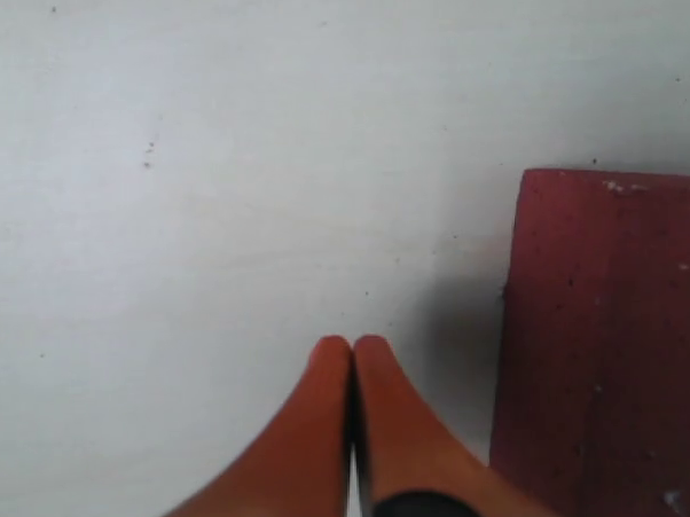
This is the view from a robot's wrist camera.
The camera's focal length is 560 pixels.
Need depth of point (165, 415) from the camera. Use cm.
Depth: 16.2 cm.
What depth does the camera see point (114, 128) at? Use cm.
Looks like 14.6 cm.
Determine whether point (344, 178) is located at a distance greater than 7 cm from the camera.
yes
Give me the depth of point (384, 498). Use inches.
Somewhere near 2.6 in.
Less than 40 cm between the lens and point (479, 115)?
yes
